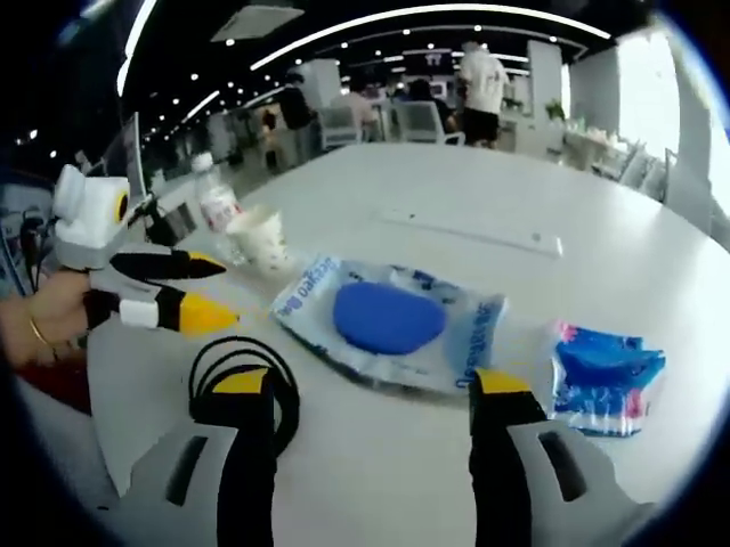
* **farther one between the surface at x=446, y=345 and the surface at x=257, y=263:** The surface at x=257, y=263.
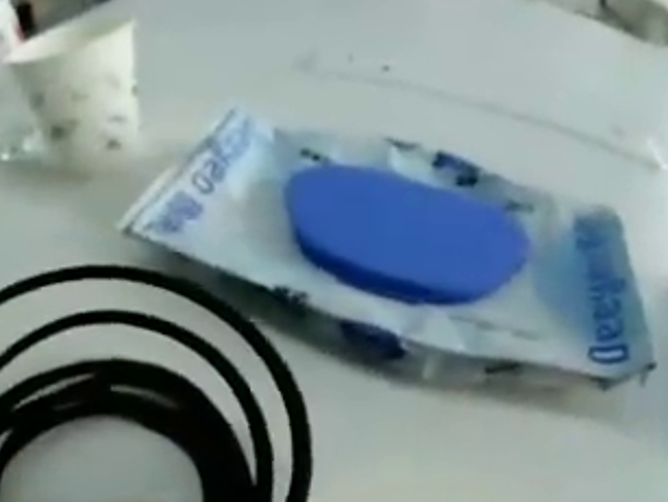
* **farther one between the surface at x=77, y=88 and the surface at x=518, y=5:** The surface at x=518, y=5.
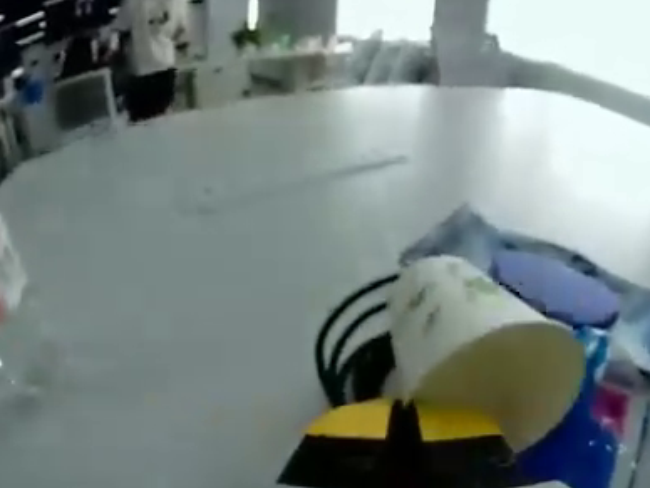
* **farther one between the surface at x=619, y=411 and the surface at x=366, y=176:** The surface at x=366, y=176.
